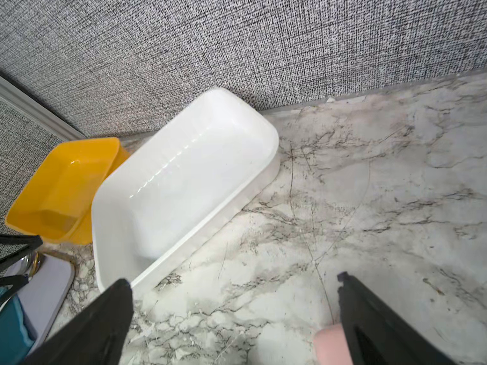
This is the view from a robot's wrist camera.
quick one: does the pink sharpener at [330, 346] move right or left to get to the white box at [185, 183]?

Left

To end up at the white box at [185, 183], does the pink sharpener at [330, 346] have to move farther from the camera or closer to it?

Farther

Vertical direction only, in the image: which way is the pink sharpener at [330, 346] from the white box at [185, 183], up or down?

Down

